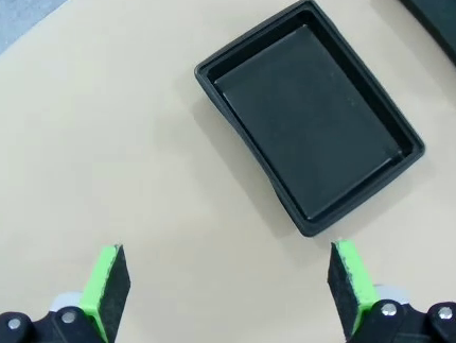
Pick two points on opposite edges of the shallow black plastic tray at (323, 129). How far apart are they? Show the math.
Actual size ≈ 18.7 cm
Edge pixels: (253, 28), (368, 197)
Size in pixels = √((368 - 253)² + (197 - 28)²) = 204 px
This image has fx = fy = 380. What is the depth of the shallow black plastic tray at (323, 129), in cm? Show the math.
Depth = focal length × actual size / size in pixels = 380 × 18.7 / 204 = 34.8 cm
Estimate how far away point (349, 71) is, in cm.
35.8
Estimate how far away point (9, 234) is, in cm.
36.7
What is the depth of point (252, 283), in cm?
33.7
